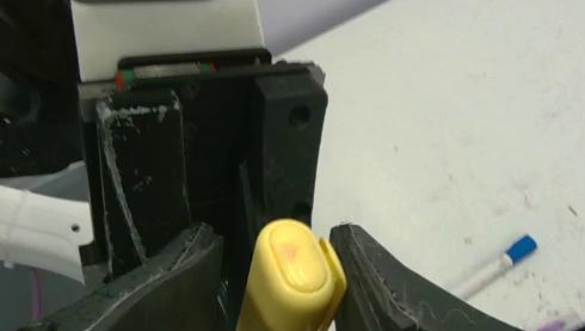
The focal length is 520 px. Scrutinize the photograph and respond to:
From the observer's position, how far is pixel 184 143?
0.506ft

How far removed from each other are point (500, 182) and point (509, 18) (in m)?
0.257

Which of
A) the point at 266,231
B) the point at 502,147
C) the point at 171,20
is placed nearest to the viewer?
the point at 266,231

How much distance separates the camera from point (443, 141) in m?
0.604

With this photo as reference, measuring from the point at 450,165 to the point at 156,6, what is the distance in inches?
19.28

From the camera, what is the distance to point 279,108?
0.498 ft

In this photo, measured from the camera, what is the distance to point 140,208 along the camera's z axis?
5.69 inches

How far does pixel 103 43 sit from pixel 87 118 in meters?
0.022

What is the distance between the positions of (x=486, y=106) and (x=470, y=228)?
164mm

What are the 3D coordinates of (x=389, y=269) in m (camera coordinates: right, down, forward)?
(0.019, 0.021, 0.103)

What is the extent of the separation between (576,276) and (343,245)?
0.460 metres

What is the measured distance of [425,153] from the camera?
1.970 feet

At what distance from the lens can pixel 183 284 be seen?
3.82 inches

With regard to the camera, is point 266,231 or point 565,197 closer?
point 266,231

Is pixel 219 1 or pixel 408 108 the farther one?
pixel 408 108

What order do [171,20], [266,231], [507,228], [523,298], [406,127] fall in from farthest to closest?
[406,127] > [507,228] > [523,298] > [171,20] > [266,231]

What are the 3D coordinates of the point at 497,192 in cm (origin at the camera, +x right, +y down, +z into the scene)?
(21.8, 2.9, 55.6)

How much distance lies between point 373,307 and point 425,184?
1.666 ft

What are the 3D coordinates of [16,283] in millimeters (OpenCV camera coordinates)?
(-326, 139, 601)

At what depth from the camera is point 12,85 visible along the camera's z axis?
0.782 ft

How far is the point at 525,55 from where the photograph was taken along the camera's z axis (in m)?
0.651

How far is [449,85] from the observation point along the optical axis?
649mm

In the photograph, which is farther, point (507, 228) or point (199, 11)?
point (507, 228)
